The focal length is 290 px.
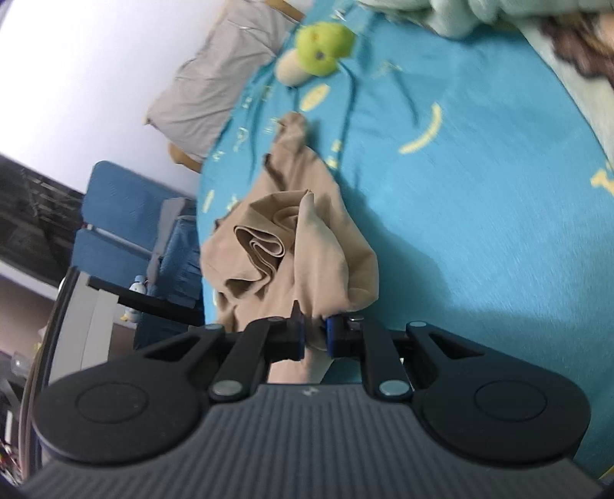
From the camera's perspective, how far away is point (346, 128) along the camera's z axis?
0.34 meters

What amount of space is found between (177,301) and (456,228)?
1.26m

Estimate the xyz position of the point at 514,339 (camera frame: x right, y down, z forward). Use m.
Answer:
(0.114, 0.057, 0.122)

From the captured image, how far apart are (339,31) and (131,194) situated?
129.2 cm

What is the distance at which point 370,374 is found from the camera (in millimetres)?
62

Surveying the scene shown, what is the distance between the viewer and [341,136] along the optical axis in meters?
0.34

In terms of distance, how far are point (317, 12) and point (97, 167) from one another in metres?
1.25

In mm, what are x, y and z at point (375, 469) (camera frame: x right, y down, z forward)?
(11, 38, 34)

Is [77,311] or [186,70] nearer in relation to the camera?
[77,311]

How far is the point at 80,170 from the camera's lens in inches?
43.83

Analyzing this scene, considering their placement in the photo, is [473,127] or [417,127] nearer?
[473,127]

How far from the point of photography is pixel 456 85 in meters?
0.22

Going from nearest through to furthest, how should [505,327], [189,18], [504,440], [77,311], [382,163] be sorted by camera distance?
1. [504,440]
2. [505,327]
3. [382,163]
4. [77,311]
5. [189,18]

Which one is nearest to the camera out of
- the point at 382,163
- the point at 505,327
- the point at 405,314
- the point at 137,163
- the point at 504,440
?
the point at 504,440

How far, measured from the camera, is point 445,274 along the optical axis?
0.572 ft

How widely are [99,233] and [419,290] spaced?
171.5 centimetres

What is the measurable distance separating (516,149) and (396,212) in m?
0.11

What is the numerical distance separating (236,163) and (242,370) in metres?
0.68

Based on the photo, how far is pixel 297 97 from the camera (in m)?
0.54

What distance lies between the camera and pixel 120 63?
0.89 metres

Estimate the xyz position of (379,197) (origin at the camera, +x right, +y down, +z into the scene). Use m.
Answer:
(0.061, -0.037, 0.246)

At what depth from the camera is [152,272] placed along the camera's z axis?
1.11m

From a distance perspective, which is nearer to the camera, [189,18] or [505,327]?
[505,327]
